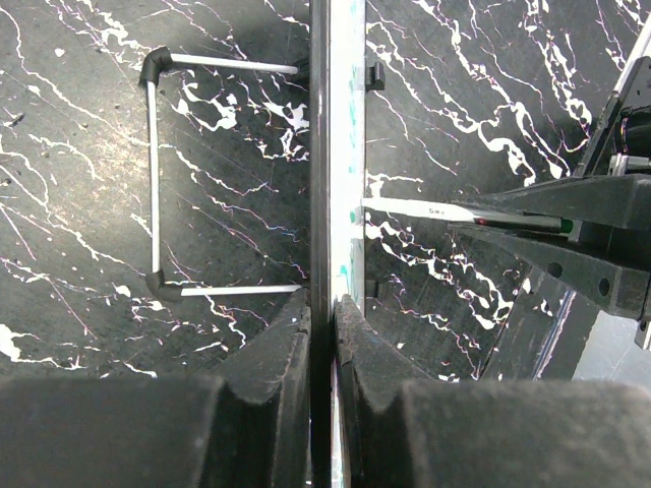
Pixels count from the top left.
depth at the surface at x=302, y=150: 32.7 cm.
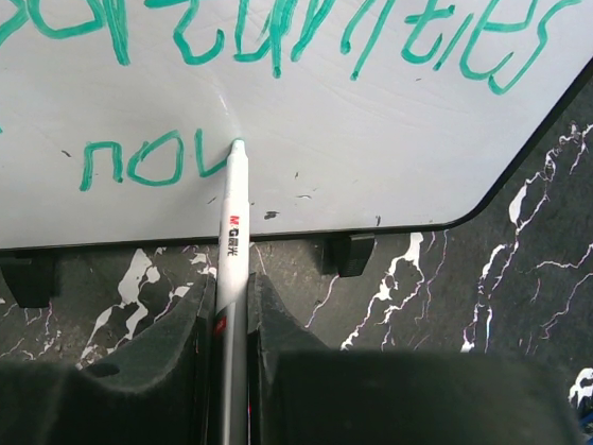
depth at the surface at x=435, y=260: 28.4 cm.
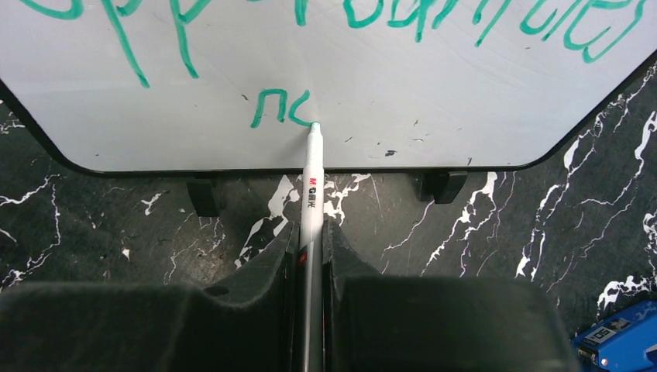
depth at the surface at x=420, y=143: 19.7 cm.
